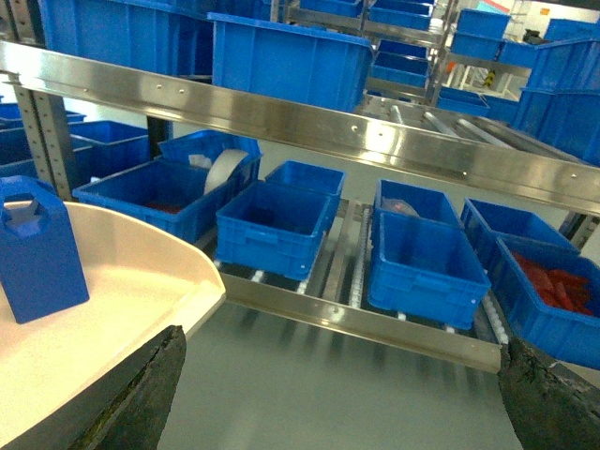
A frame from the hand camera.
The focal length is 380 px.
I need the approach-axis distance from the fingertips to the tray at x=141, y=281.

approximately 16.3cm

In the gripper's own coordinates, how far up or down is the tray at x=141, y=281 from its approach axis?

down by 11.7cm

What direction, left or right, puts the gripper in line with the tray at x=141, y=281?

left

